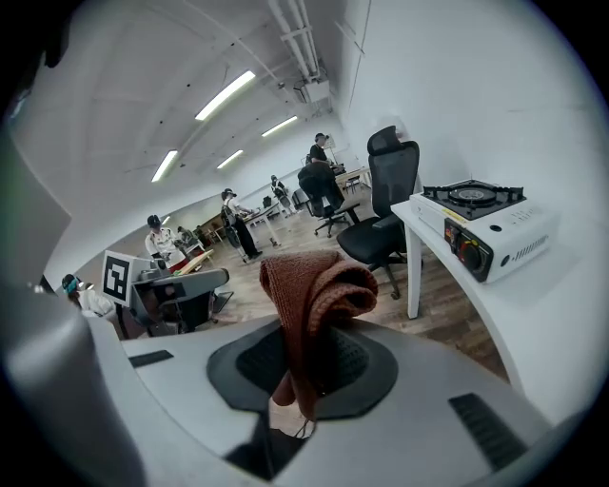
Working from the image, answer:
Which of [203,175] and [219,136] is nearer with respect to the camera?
[219,136]

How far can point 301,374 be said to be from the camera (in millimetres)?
82

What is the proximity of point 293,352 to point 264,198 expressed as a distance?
5895 millimetres

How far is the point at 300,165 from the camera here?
15.770 ft

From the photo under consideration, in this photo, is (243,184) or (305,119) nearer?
(305,119)

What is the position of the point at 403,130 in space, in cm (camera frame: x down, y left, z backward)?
(-111.0, -95.9, -103.3)

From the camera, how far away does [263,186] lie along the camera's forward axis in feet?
17.085

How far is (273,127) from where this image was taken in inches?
141.25

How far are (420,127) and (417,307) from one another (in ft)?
4.482

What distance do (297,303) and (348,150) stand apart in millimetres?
5665

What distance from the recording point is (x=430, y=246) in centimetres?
30.2

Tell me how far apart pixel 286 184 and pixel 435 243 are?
5.350 m

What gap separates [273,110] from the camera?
10.765ft

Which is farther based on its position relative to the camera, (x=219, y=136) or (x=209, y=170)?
(x=209, y=170)

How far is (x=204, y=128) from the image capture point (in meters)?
2.647

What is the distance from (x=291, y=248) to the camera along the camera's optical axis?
104.29 inches

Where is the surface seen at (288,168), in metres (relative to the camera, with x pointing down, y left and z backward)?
(-2.719, 0.643, -4.864)
